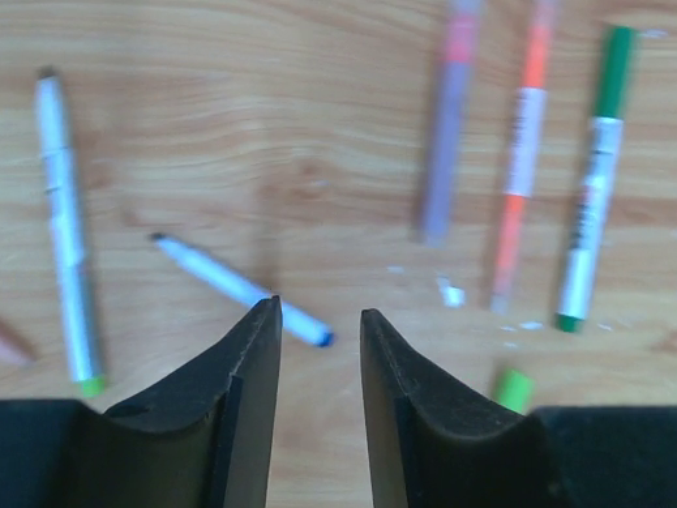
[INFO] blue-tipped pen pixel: <241, 291>
